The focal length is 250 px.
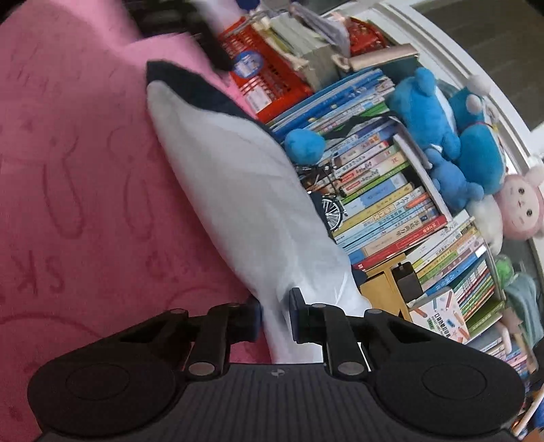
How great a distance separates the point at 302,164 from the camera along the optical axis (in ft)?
1.553

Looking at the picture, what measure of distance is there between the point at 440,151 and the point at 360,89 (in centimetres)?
20.3

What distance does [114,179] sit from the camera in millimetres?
137

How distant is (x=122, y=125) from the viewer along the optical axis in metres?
0.161

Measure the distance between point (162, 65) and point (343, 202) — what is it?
402 millimetres

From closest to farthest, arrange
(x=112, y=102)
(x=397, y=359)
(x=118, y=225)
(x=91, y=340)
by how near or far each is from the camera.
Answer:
(x=397, y=359) < (x=91, y=340) < (x=118, y=225) < (x=112, y=102)

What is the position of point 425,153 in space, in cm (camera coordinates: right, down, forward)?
(30.1, -16.5, 43.6)

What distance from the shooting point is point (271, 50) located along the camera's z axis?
0.484m

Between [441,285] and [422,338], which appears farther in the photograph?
[441,285]

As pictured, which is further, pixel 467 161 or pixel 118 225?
pixel 467 161

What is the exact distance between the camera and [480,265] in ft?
1.323

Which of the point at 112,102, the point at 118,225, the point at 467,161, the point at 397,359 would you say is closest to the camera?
the point at 397,359

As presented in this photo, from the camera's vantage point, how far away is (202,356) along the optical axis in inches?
2.42

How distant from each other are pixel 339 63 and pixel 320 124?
15.1 centimetres

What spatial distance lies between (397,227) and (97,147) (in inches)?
18.78

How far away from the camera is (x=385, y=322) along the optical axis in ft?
0.261

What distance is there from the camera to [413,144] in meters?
0.430

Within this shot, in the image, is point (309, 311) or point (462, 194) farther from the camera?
point (462, 194)

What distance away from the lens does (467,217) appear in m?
0.418

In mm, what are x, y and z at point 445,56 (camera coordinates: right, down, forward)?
(487, -517, 480)

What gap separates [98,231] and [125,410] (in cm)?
10.8

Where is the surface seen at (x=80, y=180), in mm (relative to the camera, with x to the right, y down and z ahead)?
(-114, -32, 113)

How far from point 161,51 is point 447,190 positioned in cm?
55.9
